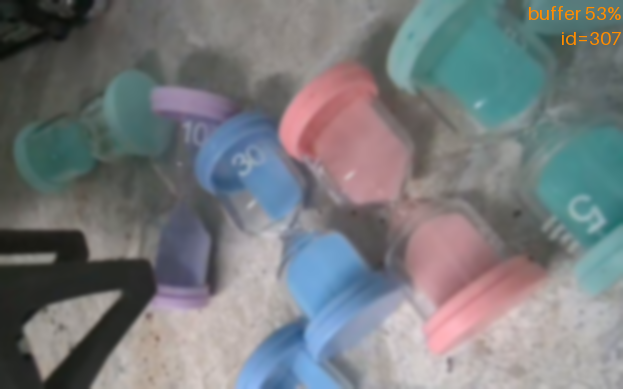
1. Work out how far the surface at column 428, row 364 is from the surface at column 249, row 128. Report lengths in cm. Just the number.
12.0
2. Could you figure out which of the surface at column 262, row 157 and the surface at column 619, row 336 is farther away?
surface at column 262, row 157
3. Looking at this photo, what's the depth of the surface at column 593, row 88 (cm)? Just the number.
20.9
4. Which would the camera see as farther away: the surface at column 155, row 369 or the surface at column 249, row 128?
surface at column 155, row 369
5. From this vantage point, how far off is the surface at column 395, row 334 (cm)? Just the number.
23.0
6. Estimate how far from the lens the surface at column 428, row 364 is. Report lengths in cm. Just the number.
22.3
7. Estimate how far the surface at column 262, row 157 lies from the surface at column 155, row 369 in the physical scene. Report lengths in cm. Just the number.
14.2
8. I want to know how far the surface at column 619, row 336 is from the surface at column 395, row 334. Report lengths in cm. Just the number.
7.6
